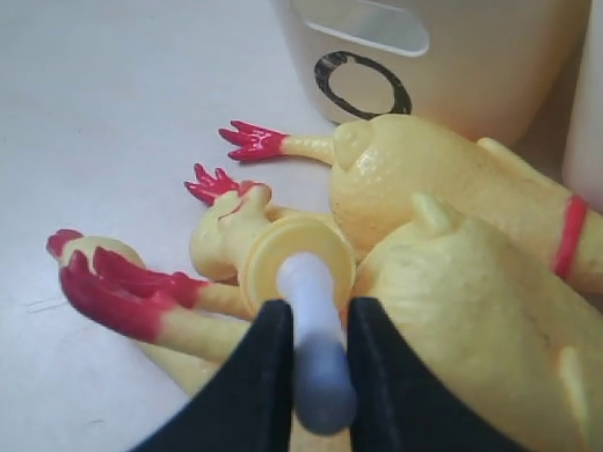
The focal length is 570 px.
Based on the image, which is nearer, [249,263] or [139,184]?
[249,263]

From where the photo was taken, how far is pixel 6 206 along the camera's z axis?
0.40 m

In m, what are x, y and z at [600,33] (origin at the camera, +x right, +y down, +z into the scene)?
(0.114, -0.074, 0.212)

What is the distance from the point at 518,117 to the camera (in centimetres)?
30.9

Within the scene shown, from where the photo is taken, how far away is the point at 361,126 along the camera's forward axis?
275 mm

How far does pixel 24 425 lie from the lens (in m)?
0.32

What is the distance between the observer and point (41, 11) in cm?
52.0

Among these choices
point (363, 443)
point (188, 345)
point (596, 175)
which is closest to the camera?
point (363, 443)

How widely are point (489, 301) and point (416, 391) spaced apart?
0.383 ft

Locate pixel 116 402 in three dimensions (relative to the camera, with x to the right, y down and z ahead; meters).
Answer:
(-0.096, 0.092, 0.311)

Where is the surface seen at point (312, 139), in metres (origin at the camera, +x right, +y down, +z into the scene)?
(0.007, -0.055, 0.359)

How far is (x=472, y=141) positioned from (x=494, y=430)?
0.23 meters

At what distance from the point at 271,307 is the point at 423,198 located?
116 millimetres

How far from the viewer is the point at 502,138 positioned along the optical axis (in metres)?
0.32

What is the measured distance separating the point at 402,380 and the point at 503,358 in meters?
0.12

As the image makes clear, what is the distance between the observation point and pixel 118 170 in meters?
0.40

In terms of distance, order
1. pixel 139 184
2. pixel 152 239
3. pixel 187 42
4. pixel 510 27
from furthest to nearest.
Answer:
pixel 187 42 > pixel 139 184 > pixel 152 239 > pixel 510 27

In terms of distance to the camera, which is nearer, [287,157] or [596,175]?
[596,175]

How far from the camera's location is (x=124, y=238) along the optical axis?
0.36m

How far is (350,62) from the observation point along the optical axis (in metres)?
0.30

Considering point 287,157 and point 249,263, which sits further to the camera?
point 287,157

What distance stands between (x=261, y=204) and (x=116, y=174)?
172 millimetres

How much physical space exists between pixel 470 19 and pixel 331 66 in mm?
98
